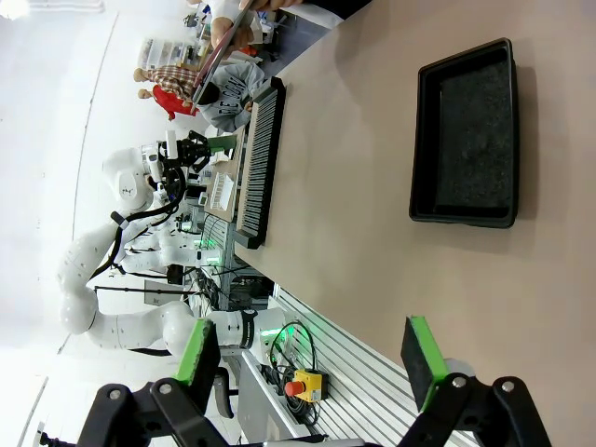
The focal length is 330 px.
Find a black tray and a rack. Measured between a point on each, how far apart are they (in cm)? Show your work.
Black tray: pixel (466, 130), depth ≈ 32.2 cm
Rack: pixel (259, 158), depth ≈ 96.6 cm
Gap in the image plane ≈ 31.7 cm
Depth gap = 96.6 − 32.2 = 64.4 cm
Distance = √(gap in the image plane² + depth gap²) = √(31.7² + 64.4²) = 71.8 cm
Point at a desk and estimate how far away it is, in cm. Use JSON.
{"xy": [363, 234], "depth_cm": 50.7}
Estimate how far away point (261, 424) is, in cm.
107.8
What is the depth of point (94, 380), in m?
3.52
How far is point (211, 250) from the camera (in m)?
2.18
